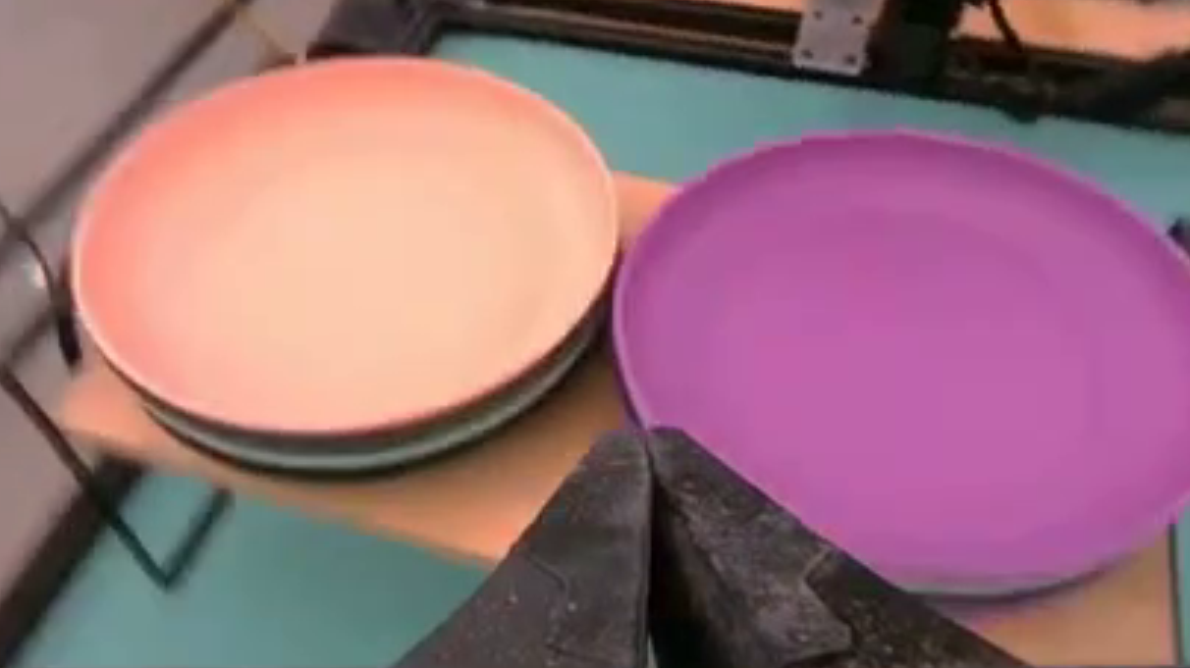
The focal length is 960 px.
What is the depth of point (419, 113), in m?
0.42
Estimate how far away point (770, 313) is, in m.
0.35
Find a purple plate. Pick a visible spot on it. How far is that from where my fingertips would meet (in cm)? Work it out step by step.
Where the fingertips would meet: pixel (662, 475), depth: about 11.0 cm
Purple plate: pixel (923, 331), depth: about 34.7 cm
Forward = object depth - fingertip depth = 34.7 - 11.0 = 23.7 cm
Right of the fingertips: about 11.7 cm
Down from the fingertips: about -1.1 cm
Total distance = sqrt(forward^2 + right^2 + down^2) = sqrt(23.7^2 + 11.7^2 + (-1.1)^2) = 26.5 cm
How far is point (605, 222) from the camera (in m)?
0.37
